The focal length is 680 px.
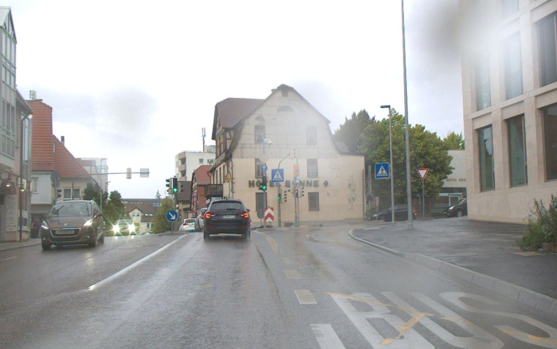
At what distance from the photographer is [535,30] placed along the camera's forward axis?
31.1 meters

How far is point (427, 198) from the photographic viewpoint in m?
67.6

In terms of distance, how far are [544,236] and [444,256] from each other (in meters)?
2.65

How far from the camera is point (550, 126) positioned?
99.4 ft

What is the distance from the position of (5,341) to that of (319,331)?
341 cm

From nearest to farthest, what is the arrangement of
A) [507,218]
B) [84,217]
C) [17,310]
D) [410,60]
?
1. [17,310]
2. [84,217]
3. [507,218]
4. [410,60]

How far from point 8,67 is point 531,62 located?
75.5 feet

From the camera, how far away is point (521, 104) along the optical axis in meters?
31.8

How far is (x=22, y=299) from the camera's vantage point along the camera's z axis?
34.6ft

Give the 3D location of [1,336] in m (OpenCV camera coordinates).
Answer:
(-3.11, 1.72, 7.61)

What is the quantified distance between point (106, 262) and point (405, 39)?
18813mm

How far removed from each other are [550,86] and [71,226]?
20720mm

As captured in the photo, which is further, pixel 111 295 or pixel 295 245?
pixel 295 245

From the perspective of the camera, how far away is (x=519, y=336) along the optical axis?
7.25 metres

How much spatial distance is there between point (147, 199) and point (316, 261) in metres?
9.95

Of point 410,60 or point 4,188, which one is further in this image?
point 410,60

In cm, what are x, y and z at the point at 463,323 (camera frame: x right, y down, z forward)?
(222, 170, 816)

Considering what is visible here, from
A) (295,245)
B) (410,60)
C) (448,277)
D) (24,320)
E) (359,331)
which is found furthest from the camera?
(295,245)

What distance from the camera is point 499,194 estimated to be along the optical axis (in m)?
33.6

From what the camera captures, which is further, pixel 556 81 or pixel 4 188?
pixel 4 188

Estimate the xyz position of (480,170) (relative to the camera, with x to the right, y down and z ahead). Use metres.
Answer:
(10.62, -0.19, 35.88)

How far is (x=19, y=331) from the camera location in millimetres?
7895

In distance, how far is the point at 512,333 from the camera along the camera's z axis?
7404 millimetres
